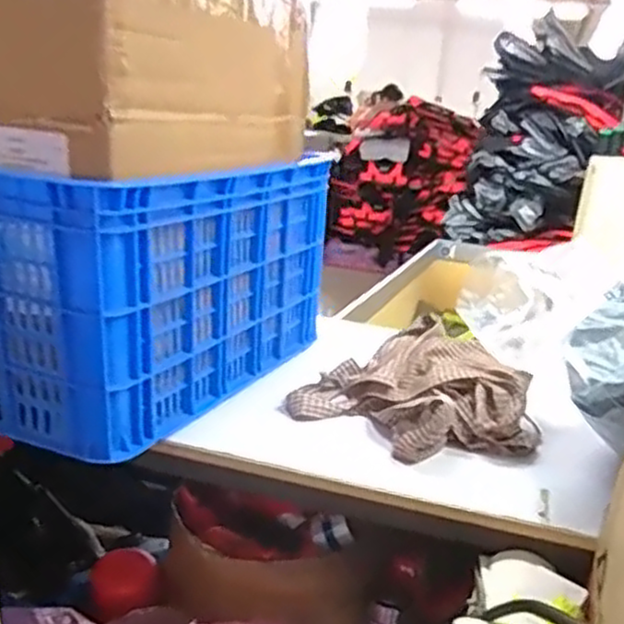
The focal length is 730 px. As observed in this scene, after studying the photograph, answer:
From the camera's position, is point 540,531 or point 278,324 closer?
point 540,531

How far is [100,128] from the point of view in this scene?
784mm

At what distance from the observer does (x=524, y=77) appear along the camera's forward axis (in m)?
2.38

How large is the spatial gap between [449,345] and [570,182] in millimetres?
1407

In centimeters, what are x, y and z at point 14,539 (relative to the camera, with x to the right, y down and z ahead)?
(-48.1, 37.2, 115.8)

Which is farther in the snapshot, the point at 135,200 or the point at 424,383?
the point at 424,383

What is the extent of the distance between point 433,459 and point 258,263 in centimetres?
36.6

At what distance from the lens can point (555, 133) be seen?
91.21 inches

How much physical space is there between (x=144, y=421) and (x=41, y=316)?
158 millimetres

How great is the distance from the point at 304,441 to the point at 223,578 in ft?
3.21

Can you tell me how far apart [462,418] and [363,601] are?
29.2 cm

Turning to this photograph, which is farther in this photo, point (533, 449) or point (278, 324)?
point (278, 324)

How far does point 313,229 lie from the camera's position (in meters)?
1.19

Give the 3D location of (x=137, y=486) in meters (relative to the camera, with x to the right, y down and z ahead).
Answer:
(-0.417, 0.423, 1.724)

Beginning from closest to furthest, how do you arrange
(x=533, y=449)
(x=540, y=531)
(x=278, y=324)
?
(x=540, y=531)
(x=533, y=449)
(x=278, y=324)

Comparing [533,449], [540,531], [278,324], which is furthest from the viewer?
[278,324]

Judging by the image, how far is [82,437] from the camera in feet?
2.67

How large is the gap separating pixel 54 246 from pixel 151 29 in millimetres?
253

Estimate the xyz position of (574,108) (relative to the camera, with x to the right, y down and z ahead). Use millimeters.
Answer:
(792, -590, 2288)

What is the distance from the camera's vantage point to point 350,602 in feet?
3.14

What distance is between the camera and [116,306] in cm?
78.3

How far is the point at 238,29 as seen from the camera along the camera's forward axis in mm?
965

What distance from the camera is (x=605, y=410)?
76.9 centimetres
